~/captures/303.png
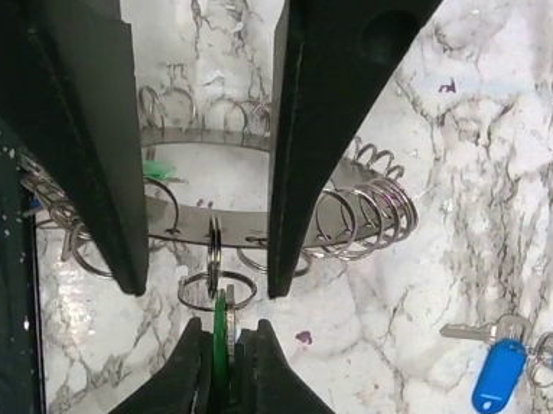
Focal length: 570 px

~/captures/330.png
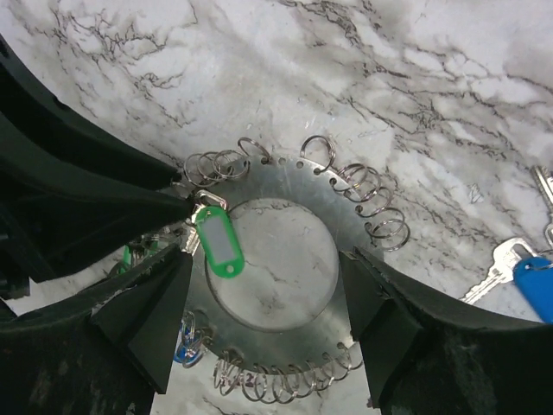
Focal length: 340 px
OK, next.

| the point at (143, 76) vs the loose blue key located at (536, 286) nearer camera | The loose blue key located at (536, 286). |
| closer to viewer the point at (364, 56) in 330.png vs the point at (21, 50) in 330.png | The point at (364, 56) in 330.png. |
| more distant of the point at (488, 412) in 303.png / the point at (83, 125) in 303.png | The point at (488, 412) in 303.png. |
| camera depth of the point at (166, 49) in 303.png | 27.8 centimeters. |
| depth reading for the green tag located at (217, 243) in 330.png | 21.8 centimeters. |
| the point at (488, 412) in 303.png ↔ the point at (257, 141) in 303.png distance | 20.9 centimeters. |
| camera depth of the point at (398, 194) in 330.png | 20.5 centimeters. |
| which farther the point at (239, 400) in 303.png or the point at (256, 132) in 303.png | The point at (256, 132) in 303.png. |
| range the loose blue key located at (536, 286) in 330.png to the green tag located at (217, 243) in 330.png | 18.8 centimeters. |
